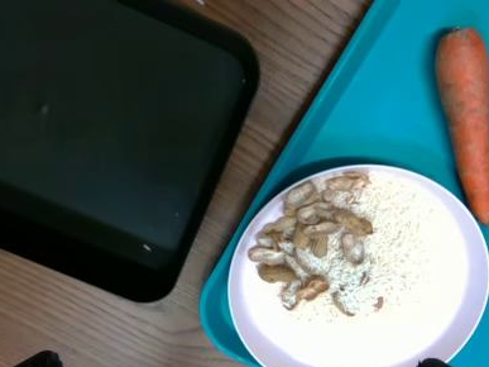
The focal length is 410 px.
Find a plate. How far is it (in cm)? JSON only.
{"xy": [349, 360], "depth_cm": 33.1}
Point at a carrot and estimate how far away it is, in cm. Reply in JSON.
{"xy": [461, 57], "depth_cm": 23.8}
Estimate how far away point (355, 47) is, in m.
0.251
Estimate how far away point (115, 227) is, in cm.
30.9
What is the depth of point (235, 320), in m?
0.303
